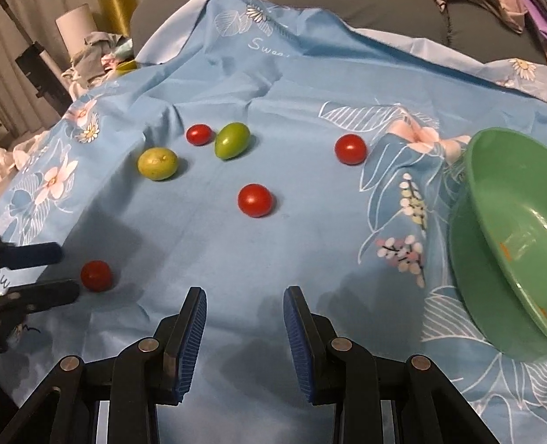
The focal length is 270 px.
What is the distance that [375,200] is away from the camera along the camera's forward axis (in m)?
0.223

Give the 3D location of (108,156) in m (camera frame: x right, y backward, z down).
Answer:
(-0.218, -0.306, -0.089)

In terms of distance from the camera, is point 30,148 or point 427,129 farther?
point 30,148

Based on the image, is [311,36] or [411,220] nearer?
[411,220]

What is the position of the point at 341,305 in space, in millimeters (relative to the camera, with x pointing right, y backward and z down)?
(47, -175, 57)

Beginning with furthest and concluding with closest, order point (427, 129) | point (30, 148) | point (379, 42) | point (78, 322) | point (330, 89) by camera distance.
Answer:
point (30, 148)
point (379, 42)
point (330, 89)
point (427, 129)
point (78, 322)

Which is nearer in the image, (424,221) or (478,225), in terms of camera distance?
(478,225)

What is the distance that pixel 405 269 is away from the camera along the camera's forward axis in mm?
156

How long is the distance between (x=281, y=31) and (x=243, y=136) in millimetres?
349

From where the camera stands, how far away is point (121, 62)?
1.928 feet

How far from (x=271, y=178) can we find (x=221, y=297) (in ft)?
0.415

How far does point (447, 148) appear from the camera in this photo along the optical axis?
0.216 m

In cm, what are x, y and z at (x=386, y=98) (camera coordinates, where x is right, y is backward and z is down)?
(16.6, -33.8, -17.6)

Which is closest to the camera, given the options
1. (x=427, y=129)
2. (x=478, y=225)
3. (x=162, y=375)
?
(x=162, y=375)

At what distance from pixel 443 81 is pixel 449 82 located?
0.014 metres

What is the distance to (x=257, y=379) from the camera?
0.145 metres

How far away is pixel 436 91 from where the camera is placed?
0.352m

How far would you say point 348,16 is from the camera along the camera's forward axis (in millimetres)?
405

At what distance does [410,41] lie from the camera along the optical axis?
1.272ft

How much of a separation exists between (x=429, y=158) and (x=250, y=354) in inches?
8.51

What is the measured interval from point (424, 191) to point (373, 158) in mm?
62

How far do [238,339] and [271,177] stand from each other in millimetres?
156

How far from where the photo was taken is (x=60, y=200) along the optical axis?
0.269m
